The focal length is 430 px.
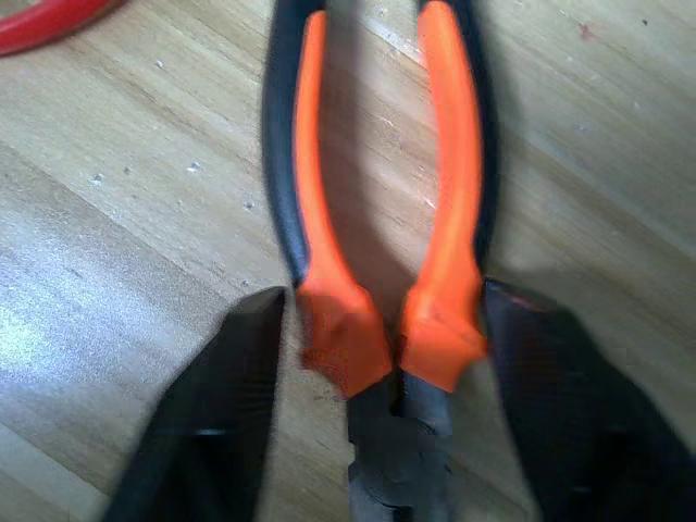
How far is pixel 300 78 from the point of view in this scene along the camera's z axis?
3.75 inches

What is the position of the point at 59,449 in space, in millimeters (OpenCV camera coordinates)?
(-73, 49, 108)

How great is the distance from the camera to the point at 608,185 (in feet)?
0.377

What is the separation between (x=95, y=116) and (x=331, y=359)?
0.088 meters

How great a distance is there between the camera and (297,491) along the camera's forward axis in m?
0.107

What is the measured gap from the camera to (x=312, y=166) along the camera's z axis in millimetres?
94

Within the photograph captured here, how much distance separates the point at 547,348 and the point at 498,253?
43 millimetres

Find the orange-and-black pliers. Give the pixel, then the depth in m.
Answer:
(313, 174), 0.094 m

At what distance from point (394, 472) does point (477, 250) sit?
5.2 centimetres

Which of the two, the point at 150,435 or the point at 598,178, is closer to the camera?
the point at 150,435

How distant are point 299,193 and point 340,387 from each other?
0.043 metres

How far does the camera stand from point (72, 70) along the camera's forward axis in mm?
111

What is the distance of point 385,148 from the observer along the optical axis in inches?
4.42

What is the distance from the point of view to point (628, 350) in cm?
11.5

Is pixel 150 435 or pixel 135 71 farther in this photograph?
pixel 135 71

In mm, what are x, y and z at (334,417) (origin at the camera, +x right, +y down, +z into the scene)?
(-2, 40, 108)

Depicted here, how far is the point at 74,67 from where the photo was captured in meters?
0.111
